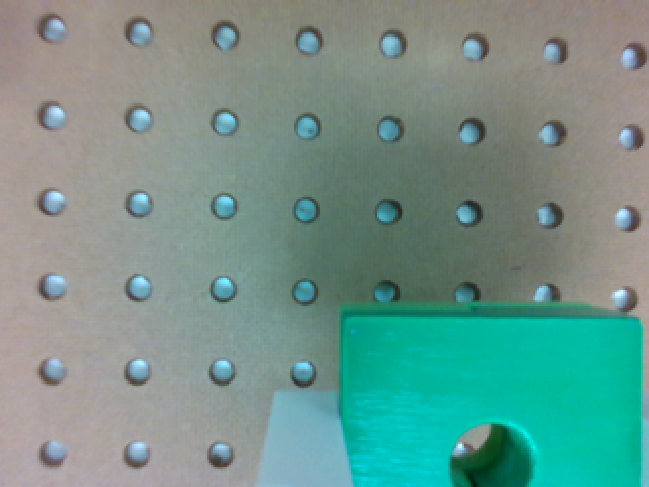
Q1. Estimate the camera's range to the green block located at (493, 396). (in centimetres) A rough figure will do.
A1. ~13 cm.

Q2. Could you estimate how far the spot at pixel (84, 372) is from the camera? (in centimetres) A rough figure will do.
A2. ~19 cm.

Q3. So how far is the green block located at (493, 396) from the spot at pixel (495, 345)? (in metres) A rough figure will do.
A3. ~0.01 m.

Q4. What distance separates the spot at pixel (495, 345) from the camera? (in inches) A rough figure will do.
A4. ~5 in.

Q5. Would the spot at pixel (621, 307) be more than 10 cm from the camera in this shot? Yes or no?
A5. Yes.

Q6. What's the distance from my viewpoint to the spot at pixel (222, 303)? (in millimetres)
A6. ~192 mm.

